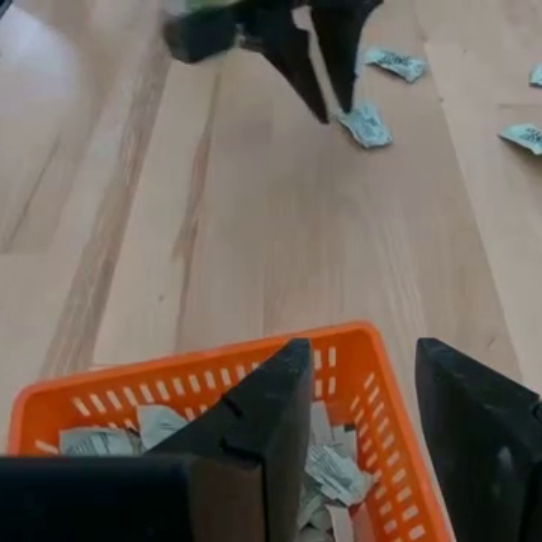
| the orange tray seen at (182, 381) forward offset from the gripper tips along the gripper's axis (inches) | 3.4 |
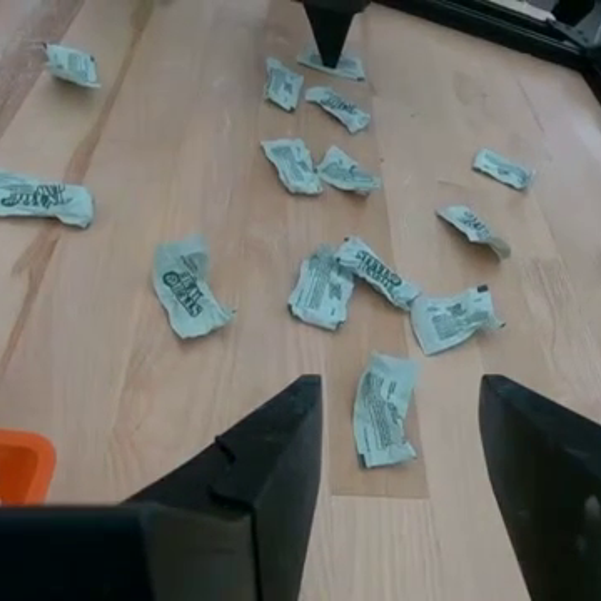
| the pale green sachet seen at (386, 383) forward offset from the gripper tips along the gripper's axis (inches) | 5.6 |
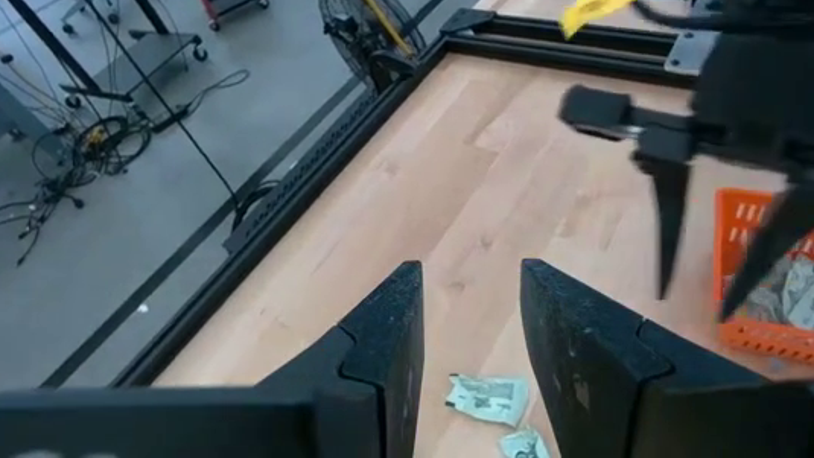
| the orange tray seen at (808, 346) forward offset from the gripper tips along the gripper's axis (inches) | 6.1 |
